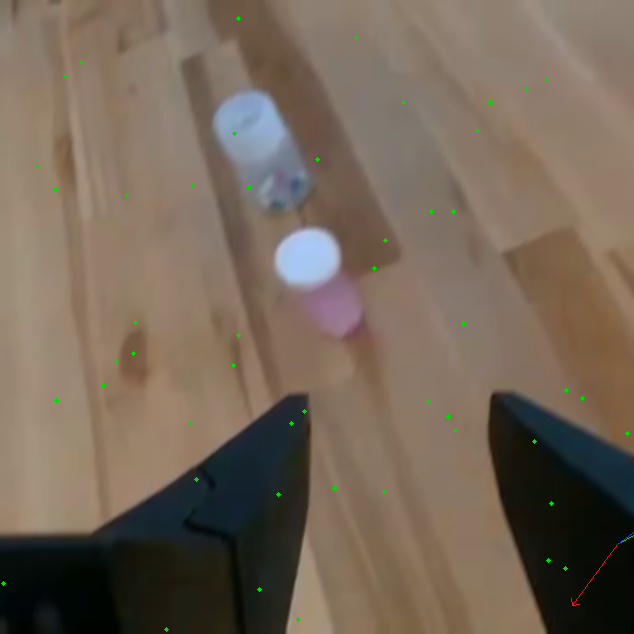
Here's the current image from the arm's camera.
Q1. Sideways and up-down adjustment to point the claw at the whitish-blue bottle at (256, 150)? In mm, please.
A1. Roughly 59 millimeters left and 36 millimeters up.

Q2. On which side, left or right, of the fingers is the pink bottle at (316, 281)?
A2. Hmm, left.

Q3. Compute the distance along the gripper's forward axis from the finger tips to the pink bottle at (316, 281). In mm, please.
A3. The pink bottle at (316, 281) is 126 millimeters ahead.

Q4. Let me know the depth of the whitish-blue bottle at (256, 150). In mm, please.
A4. Somewhere near 283 millimeters.

